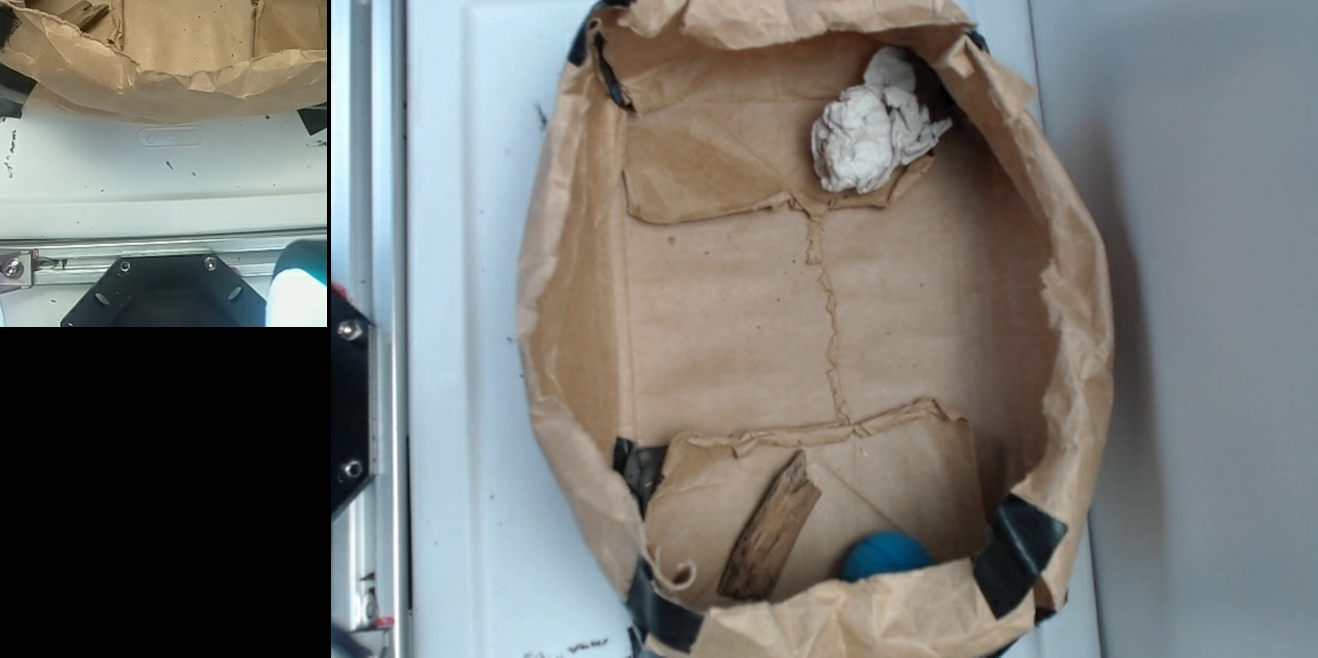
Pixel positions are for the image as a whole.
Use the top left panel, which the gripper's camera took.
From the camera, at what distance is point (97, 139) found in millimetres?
273

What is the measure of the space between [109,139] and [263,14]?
0.151 metres

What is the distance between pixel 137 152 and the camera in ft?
0.905

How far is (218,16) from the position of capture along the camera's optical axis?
0.285 meters

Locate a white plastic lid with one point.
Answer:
(173,174)

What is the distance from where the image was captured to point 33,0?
26.6 centimetres

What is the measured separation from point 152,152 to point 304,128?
0.114m

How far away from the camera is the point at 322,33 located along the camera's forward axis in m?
0.288

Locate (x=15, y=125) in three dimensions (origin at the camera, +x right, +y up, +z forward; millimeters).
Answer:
(-109, 28, 268)

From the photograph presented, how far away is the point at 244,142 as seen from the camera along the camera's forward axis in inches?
11.13

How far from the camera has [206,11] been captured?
0.934 feet

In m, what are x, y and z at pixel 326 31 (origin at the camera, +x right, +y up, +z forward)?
(0.123, 0.099, 0.287)

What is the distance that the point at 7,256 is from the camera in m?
0.265
